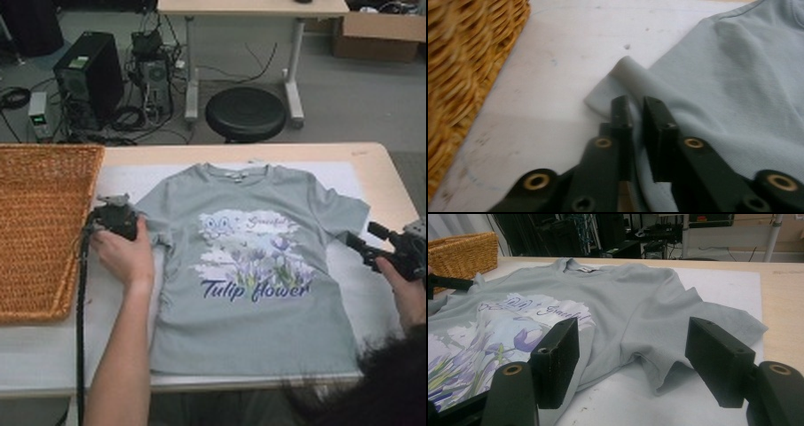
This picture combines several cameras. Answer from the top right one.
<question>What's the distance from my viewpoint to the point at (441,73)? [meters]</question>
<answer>0.074 m</answer>
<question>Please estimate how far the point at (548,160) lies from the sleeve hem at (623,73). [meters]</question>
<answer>0.066 m</answer>
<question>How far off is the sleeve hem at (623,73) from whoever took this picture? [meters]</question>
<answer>0.121 m</answer>
